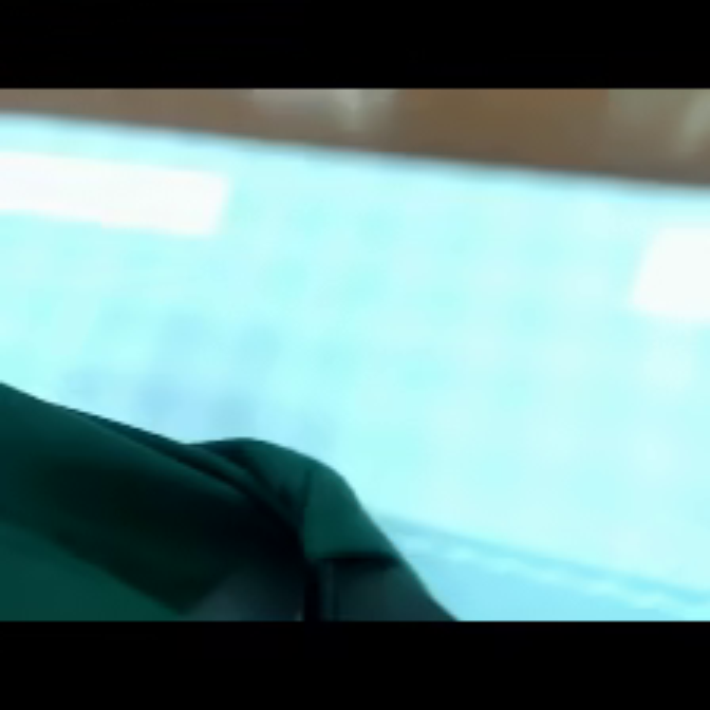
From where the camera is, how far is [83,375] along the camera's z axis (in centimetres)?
67.9

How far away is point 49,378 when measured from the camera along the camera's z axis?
68.3 centimetres

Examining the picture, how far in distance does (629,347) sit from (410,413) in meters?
0.193

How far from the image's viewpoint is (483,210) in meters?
0.680

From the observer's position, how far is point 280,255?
27.93 inches

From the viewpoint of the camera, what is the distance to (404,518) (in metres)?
0.583

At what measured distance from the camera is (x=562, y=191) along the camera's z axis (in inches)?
26.47

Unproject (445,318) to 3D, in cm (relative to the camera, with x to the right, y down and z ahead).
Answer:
(12.4, -6.9, 65.6)

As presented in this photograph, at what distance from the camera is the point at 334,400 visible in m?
0.638

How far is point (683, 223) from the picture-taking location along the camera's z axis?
25.28 inches

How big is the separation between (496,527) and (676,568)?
0.426 feet

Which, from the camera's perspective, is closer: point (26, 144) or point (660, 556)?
point (660, 556)

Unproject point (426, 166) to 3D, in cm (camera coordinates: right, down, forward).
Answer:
(11.5, -22.3, 70.8)

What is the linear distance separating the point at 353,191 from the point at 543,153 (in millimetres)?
184

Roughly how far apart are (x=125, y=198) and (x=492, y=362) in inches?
16.10

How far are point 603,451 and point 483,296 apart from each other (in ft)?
0.570

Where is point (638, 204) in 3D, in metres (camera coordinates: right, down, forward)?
(0.297, -0.171, 0.655)

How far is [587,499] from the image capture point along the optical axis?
566mm

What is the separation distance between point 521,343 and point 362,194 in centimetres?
21.4
